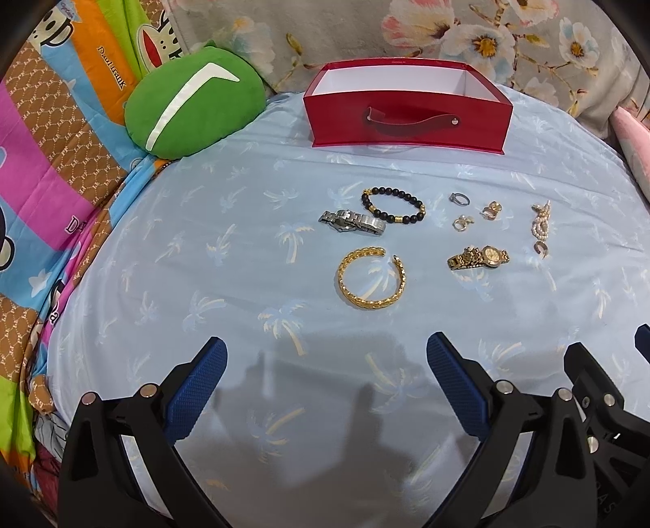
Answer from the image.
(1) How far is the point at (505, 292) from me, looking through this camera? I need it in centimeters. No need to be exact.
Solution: 18 centimeters
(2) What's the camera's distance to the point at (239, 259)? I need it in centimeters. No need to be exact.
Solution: 25 centimeters
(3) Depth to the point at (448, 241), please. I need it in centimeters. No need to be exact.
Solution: 22 centimeters
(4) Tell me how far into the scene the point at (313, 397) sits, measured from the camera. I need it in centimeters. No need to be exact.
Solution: 16 centimeters
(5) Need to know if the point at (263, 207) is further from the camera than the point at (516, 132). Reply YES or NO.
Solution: NO
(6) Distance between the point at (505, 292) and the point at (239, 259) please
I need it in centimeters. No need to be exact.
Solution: 26 centimeters
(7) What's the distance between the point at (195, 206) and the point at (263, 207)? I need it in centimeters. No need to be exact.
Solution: 13 centimeters
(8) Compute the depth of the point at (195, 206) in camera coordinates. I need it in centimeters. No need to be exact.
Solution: 34 centimeters
